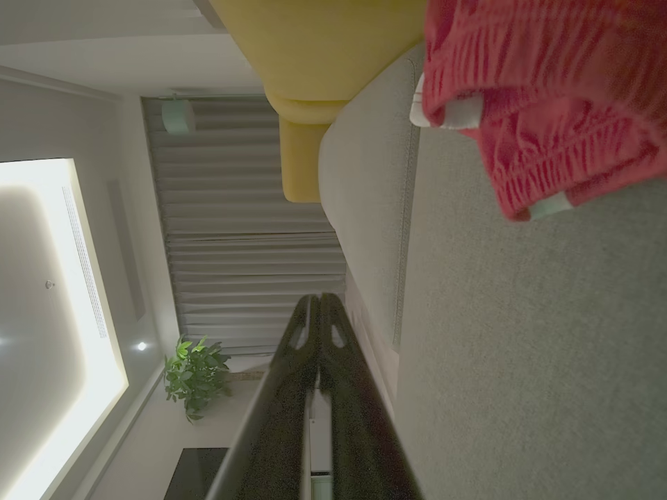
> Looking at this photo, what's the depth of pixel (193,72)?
Maybe 2.392 m.
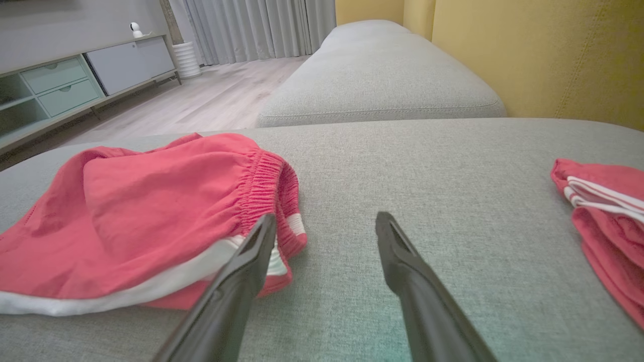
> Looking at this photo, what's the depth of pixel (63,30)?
Maybe 1.818 m.
